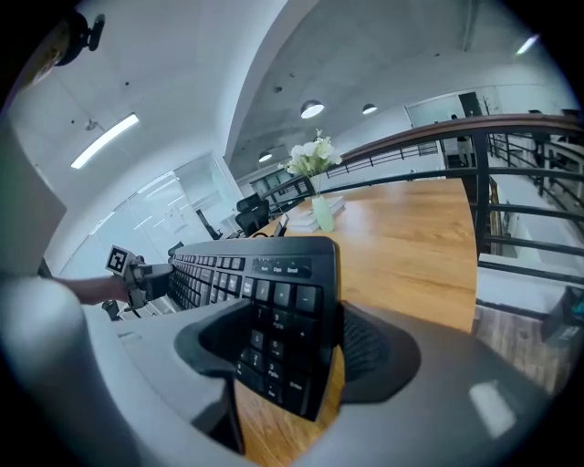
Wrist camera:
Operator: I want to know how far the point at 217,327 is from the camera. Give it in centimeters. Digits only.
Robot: 6.5
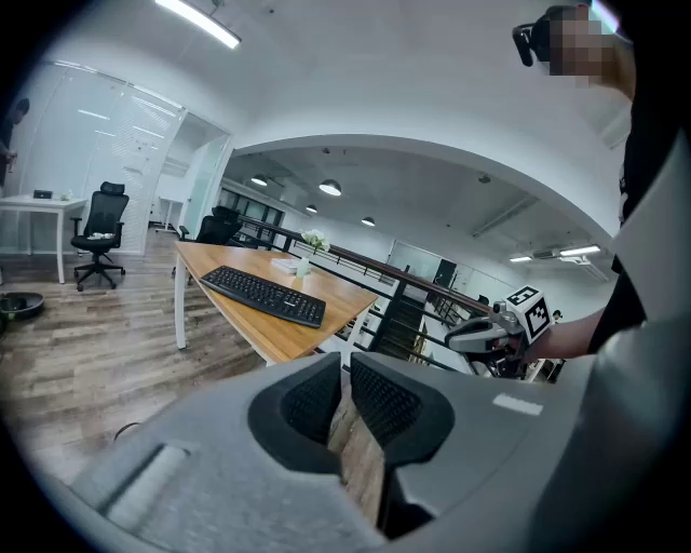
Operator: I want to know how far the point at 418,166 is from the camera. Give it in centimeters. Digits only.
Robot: 301.7
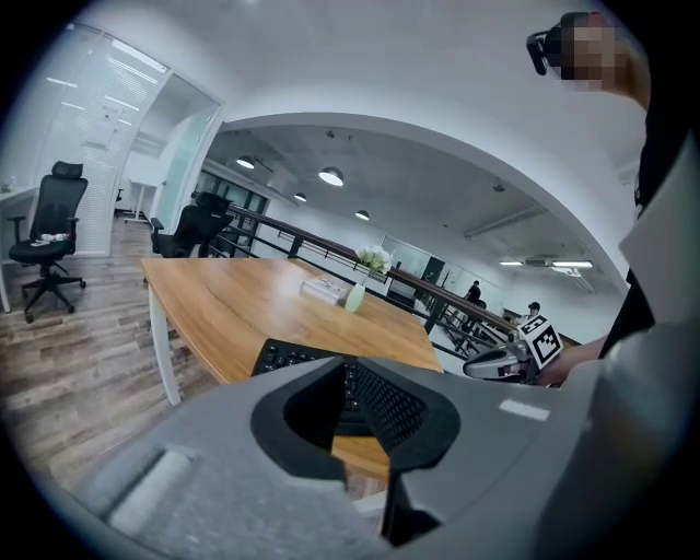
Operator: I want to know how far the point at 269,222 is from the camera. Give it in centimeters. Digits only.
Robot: 142.8
